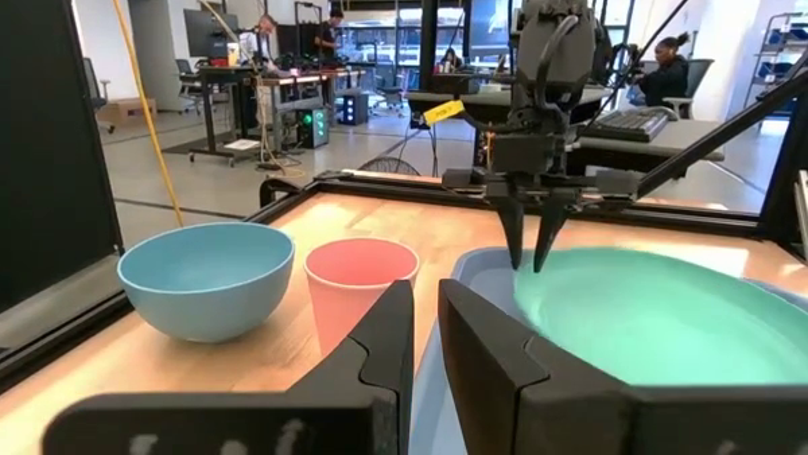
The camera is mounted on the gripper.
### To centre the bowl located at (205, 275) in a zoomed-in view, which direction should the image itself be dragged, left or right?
right

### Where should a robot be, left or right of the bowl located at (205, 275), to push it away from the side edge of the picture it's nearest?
left

